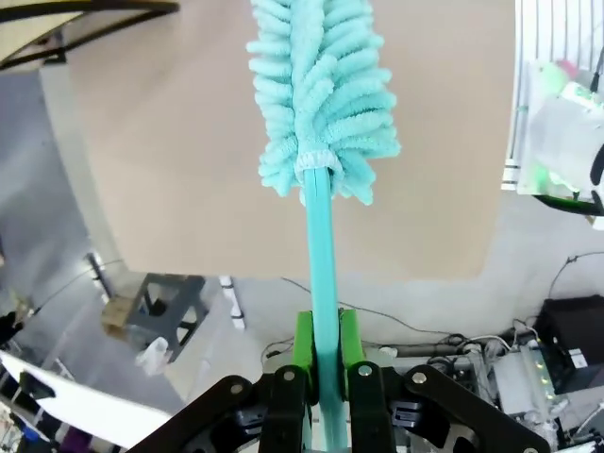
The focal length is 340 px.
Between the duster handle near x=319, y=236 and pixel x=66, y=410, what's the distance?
~193.9 centimeters
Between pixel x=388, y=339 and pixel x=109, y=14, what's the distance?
~186.2 centimeters
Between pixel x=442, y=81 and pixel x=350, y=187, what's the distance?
~29.2 centimeters
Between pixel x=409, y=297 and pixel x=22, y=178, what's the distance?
~237.5 centimeters
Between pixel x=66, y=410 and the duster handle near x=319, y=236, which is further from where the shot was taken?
pixel x=66, y=410
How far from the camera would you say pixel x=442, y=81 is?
~34.2 centimeters
